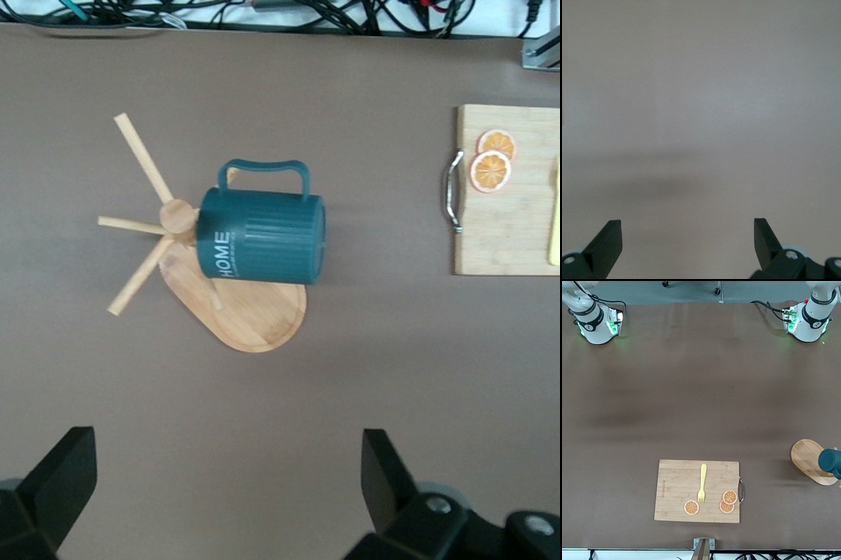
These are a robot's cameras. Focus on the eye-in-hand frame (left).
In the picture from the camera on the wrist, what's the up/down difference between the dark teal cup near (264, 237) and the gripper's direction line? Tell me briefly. 82 millimetres up.
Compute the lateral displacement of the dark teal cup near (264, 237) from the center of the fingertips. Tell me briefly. From here, 16 millimetres right.
